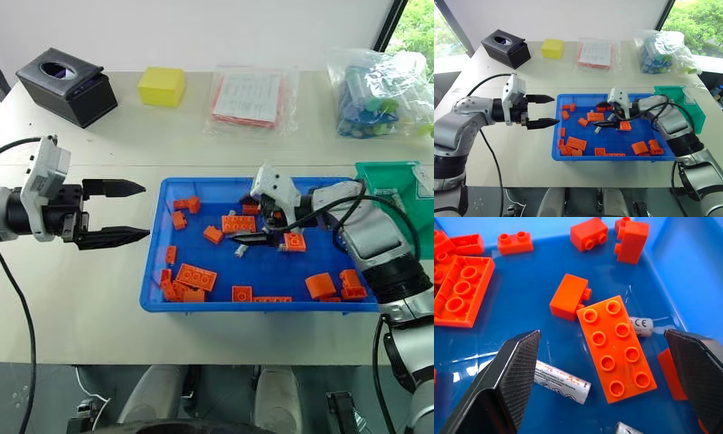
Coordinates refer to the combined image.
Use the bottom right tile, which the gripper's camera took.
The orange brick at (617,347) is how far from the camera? 0.106 m
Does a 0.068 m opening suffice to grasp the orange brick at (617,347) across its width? yes
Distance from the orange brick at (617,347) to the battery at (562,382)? 0.038 m
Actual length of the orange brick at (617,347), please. 0.059 m
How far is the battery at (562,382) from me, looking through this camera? 0.104 m
